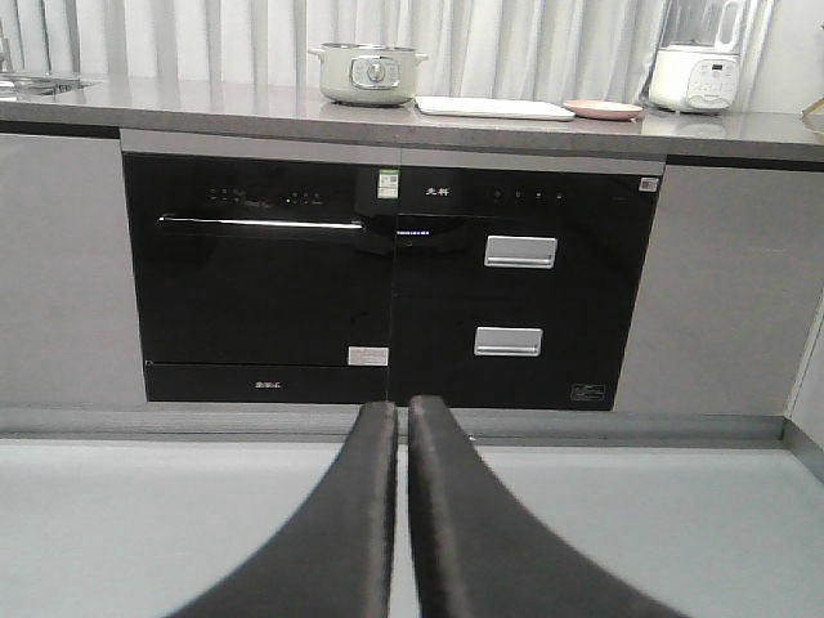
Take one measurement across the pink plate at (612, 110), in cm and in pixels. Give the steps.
Physical size ≈ 18.2 cm
Edges: (569, 110), (641, 110)
Size in the image = 641 − 569 = 72 px
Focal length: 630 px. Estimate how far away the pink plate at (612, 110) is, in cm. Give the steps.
Depth = focal length × physical size / size in the image = 630 × 18.2 / 72 = 159.2 cm
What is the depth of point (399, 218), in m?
1.440
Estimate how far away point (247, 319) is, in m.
1.516
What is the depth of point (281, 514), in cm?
140.6
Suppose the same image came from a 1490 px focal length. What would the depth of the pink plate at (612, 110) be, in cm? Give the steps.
Depth = focal length × physical size / size in the image = 1490 × 18.2 / 72 = 376.6 cm
